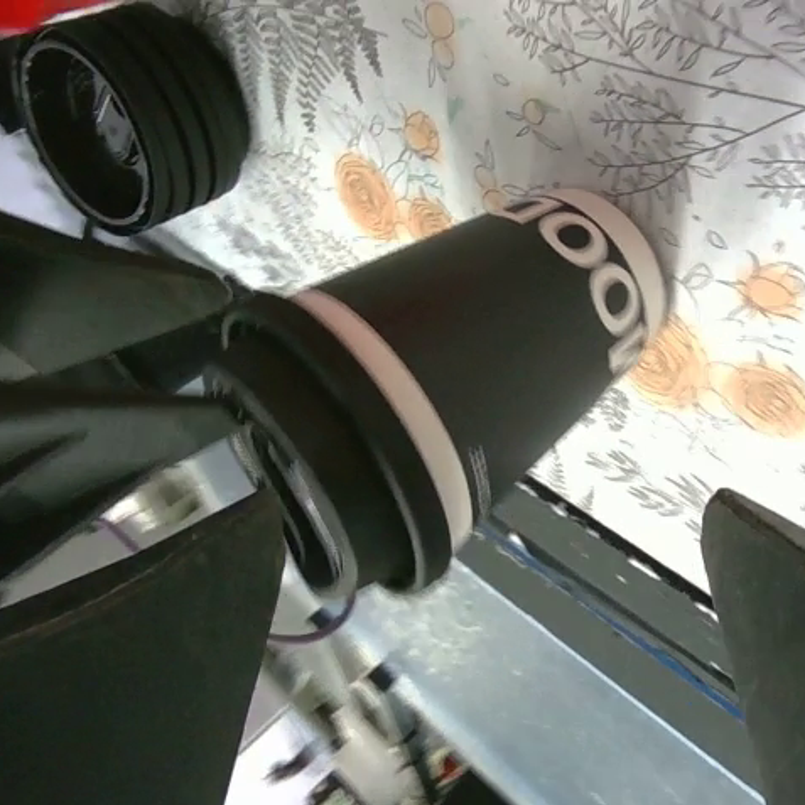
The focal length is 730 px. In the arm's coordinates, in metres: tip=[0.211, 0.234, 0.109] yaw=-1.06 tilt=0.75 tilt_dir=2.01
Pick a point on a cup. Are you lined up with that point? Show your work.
Cup: at (448, 388)
Spot straight below the gripper: (756, 271)
Error right in the picture ≈ -0.027 m
Error up in the picture ≈ 0.003 m
Picture right, in the arm's axes = (cos(yaw), sin(yaw)) = (cos(-1.06), sin(-1.06)) = (0.489, -0.872)
Picture up, in the arm's axes = (-sin(yaw), cos(yaw)) = (0.872, 0.489)
Move = error right × picture right + error up × picture up = -0.027 × (0.489, -0.872) + 0.003 × (0.872, 0.489) = (-0.011, 0.025) m
Target = tip + move = (0.211, 0.234) + (-0.011, 0.025) = (0.200, 0.259) m
Distance to move = √((-0.011)² + 0.025²) = 0.027 m
Lined up (within 0.02 m)? 0.027 ≥ 0.02, so no
